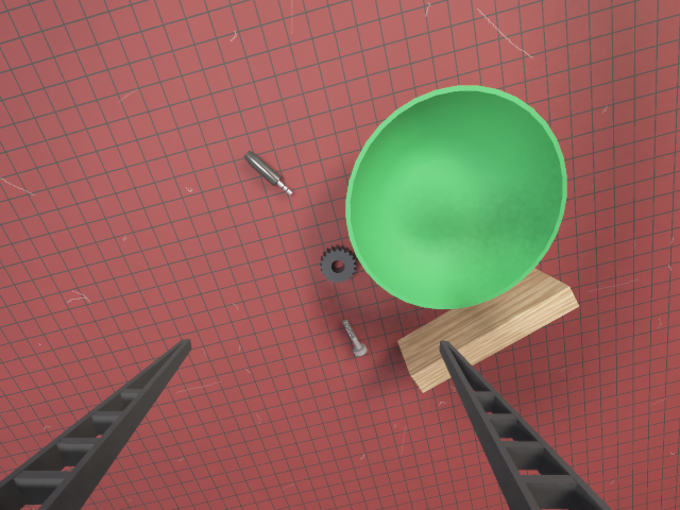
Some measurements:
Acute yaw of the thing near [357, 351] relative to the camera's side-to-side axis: 65 deg
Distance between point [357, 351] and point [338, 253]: 9 centimeters
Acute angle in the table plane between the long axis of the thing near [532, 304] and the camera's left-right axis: 33 deg
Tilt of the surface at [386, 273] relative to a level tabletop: 59 deg
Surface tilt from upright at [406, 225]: 88 deg
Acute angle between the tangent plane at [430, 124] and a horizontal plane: 46 deg
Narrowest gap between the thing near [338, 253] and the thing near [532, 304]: 8 centimeters
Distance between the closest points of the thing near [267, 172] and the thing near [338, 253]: 5 centimeters
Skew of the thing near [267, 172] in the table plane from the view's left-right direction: 43 deg
